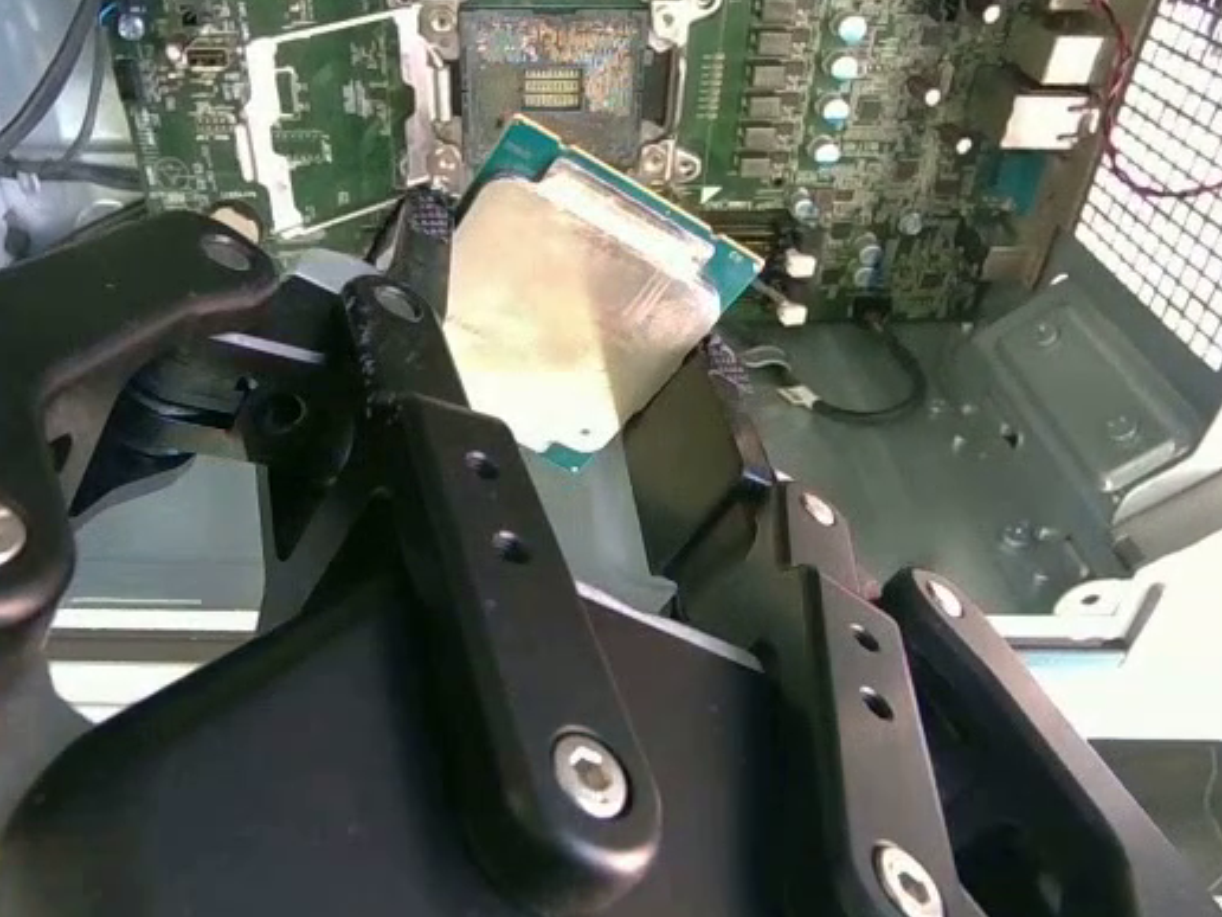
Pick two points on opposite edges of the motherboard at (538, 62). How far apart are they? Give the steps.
Physical size ≈ 30.1 cm
Edges: (117, 62), (1102, 62)
Size in pixels = 1102 - 117 = 985 px
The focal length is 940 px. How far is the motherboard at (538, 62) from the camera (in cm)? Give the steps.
Distance from the camera = focal length * physical size / size in pixels = 940 * 30.1 / 985 = 28.7 cm
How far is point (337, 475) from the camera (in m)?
0.107
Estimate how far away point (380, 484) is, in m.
0.089
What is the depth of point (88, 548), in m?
0.259
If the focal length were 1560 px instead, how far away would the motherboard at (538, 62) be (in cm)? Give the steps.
Distance from the camera = focal length * physical size / size in pixels = 1560 * 30.1 / 985 = 47.7 cm
